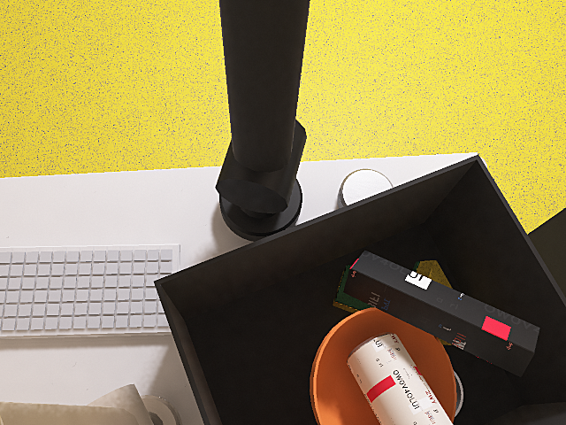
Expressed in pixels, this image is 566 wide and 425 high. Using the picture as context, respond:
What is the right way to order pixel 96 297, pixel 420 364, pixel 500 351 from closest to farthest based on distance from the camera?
pixel 500 351, pixel 420 364, pixel 96 297

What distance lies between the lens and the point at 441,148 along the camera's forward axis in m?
1.619

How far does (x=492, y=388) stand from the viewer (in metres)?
0.766

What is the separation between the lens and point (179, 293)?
63.9 centimetres

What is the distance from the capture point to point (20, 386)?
0.739 m

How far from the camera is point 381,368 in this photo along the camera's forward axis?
0.590 meters

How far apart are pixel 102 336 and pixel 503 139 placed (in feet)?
4.339

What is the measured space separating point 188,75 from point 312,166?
0.920 metres

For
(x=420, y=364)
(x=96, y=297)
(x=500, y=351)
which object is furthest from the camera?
(x=96, y=297)

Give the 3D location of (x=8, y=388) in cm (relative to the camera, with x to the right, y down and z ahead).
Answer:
(-36.8, 23.5, 73.7)

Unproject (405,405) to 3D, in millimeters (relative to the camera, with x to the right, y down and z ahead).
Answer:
(126, 198, 567)

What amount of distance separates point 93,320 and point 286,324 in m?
0.269

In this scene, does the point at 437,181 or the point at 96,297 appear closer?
the point at 437,181

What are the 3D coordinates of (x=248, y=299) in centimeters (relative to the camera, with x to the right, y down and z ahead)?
(-5.0, 12.6, 79.3)

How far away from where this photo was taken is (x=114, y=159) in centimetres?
155.4

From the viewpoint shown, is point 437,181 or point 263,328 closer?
point 437,181

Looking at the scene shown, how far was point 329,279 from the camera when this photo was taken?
2.658ft

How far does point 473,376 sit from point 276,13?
23.23 inches

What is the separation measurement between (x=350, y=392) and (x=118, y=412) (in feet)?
0.876

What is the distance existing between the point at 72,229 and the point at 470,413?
0.625 meters

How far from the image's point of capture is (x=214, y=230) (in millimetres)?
832

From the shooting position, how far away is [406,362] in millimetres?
597

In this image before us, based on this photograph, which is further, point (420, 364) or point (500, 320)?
point (420, 364)
